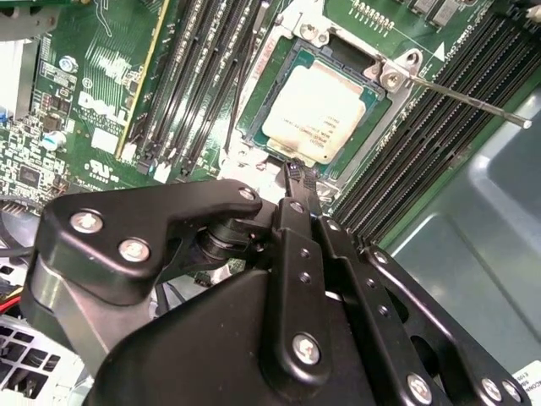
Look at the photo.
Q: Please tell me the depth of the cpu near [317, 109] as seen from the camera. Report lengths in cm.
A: Approx. 16.7 cm
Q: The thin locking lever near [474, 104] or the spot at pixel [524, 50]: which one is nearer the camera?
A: The thin locking lever near [474, 104]
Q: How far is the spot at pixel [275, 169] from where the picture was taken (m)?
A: Approx. 0.187 m
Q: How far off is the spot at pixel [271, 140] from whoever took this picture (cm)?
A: Approx. 17.9 cm
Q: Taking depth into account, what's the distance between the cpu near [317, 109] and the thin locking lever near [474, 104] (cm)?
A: Approx. 7.0 cm
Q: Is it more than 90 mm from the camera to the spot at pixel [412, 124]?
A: Yes
